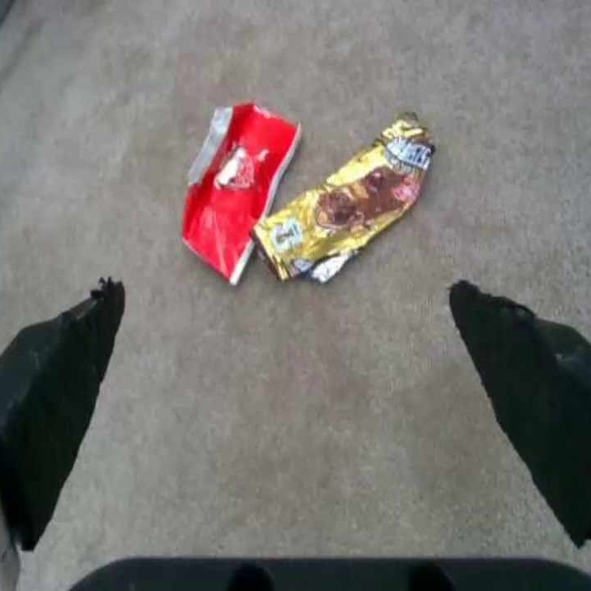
How far off is the red wrapper from whoever took this picture? Reply in plain English. Answer: Looking through the camera, the red wrapper is about 408 millimeters away.
Can I get the width of the red wrapper? Reply in plain English. Answer: To fit around the red wrapper, the fingers should spread 84 millimeters.
